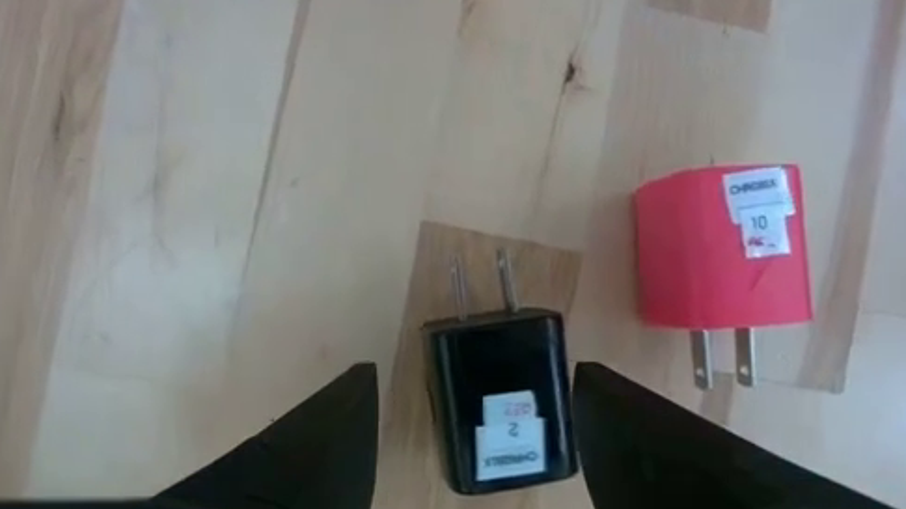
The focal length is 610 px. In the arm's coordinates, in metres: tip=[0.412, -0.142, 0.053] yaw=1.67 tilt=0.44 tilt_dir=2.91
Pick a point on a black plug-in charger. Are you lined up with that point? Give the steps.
Black plug-in charger: at (494, 351)
Where the gripper would land: (455, 378)
Offset right in the image ~ 0.009 m
Offset up in the image ~ 0.006 m
Image right, in the arm's axes = (cos(yaw), sin(yaw)) = (cos(1.67), sin(1.67)) = (-0.099, 0.995)
Image up, in the arm's axes = (-sin(yaw), cos(yaw)) = (-0.995, -0.099)
Move = offset right * image right + offset up * image up = 0.009 * (-0.099, 0.995) + 0.006 * (-0.995, -0.099) = (-0.007, 0.008) m
Target = tip + move = (0.412, -0.142) + (-0.007, 0.008) = (0.405, -0.134) m
Distance to move = sqrt((-0.007)**2 + 0.008**2) = 0.011 m
Lined up (within 0.02 m)? 0.011 < 0.02, so yes
